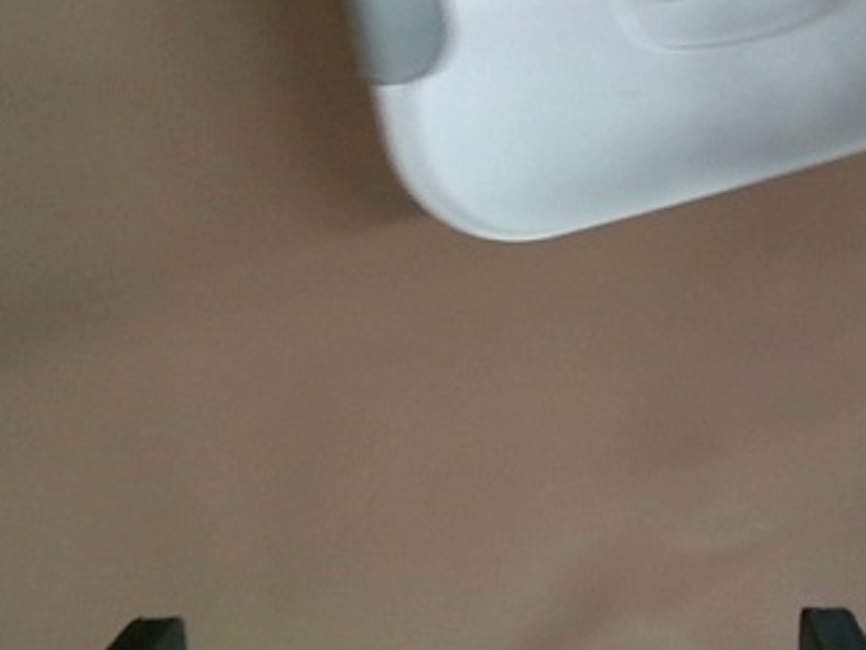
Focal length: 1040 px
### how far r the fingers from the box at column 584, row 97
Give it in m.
roughly 0.307 m

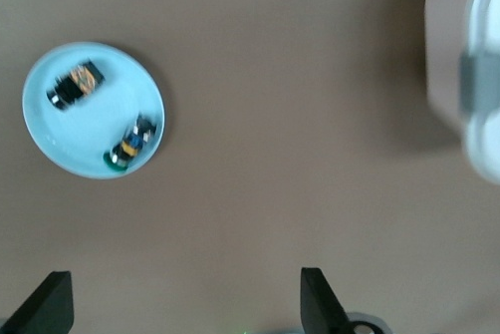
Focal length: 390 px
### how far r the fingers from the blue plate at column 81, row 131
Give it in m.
roughly 0.409 m

